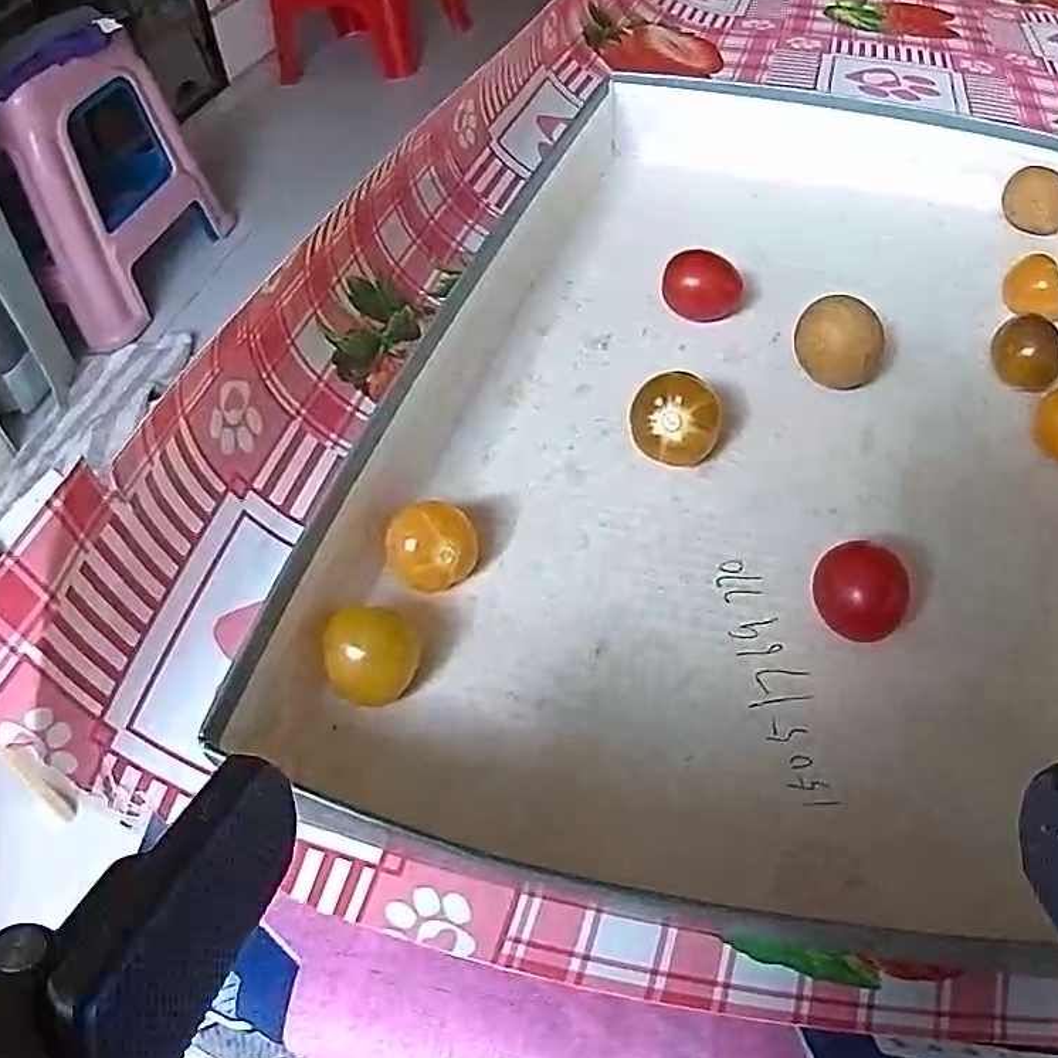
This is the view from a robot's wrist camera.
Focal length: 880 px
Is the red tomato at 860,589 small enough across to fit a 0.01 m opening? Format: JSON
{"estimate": false}
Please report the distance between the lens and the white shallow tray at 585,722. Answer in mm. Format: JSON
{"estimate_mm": 179}
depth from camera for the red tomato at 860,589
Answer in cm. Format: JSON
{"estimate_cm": 17.9}
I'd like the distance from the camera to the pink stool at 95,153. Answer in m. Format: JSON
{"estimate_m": 1.138}
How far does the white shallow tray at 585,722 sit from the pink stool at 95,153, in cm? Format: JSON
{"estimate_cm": 145.8}
